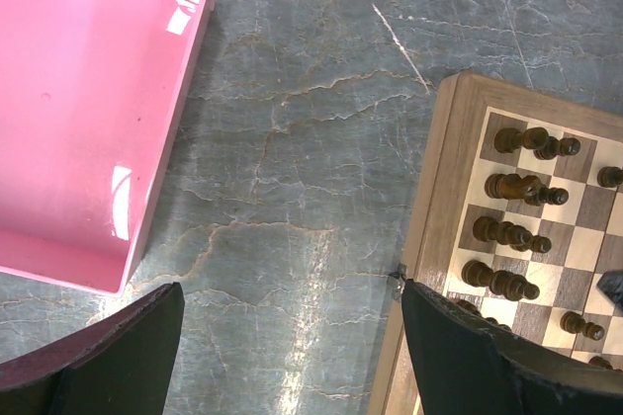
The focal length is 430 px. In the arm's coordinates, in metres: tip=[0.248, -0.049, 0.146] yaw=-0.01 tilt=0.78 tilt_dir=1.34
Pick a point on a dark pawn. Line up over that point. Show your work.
Dark pawn: pixel (510, 138)
Spot straight below the gripper: (249, 241)
Error right in the image ≈ 0.168 m
Error up in the image ≈ 0.068 m
Image right, in the arm's axes = (cos(yaw), sin(yaw)) = (cos(-0.01), sin(-0.01)) = (1.000, -0.010)
Image up, in the arm's axes = (-sin(yaw), cos(yaw)) = (0.010, 1.000)
Move = error right * image right + error up * image up = 0.168 * (1.000, -0.010) + 0.068 * (0.010, 1.000) = (0.169, 0.066) m
Goal = tip + move = (0.248, -0.049) + (0.169, 0.066) = (0.417, 0.017) m
Distance to move = sqrt(0.169^2 + 0.066^2) = 0.181 m
Lined up before moving (within 0.02 m)? 0.181 >= 0.02, so no
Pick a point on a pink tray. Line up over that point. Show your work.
Pink tray: pixel (30, 88)
Spot straight below the gripper: (249, 241)
Error right in the image ≈ -0.123 m
Error up in the image ≈ 0.092 m
Image right, in the arm's axes = (cos(yaw), sin(yaw)) = (cos(-0.01), sin(-0.01)) = (1.000, -0.010)
Image up, in the arm's axes = (-sin(yaw), cos(yaw)) = (0.010, 1.000)
Move = error right * image right + error up * image up = -0.123 * (1.000, -0.010) + 0.092 * (0.010, 1.000) = (-0.122, 0.093) m
Goal = tip + move = (0.248, -0.049) + (-0.122, 0.093) = (0.126, 0.044) m
Distance to move = sqrt((-0.122)^2 + 0.093^2) = 0.153 m
Lined up before moving (within 0.02 m)? 0.153 >= 0.02, so no
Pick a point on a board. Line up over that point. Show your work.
Board: pixel (609, 227)
Spot straight below the gripper: (249, 241)
Error right in the image ≈ 0.263 m
Error up in the image ≈ 0.007 m
Image right, in the arm's axes = (cos(yaw), sin(yaw)) = (cos(-0.01), sin(-0.01)) = (1.000, -0.010)
Image up, in the arm's axes = (-sin(yaw), cos(yaw)) = (0.010, 1.000)
Move = error right * image right + error up * image up = 0.263 * (1.000, -0.010) + 0.007 * (0.010, 1.000) = (0.263, 0.004) m
Goal = tip + move = (0.248, -0.049) + (0.263, 0.004) = (0.511, -0.045) m
Distance to move = sqrt(0.263^2 + 0.004^2) = 0.263 m
Lined up before moving (within 0.02 m)? 0.263 >= 0.02, so no
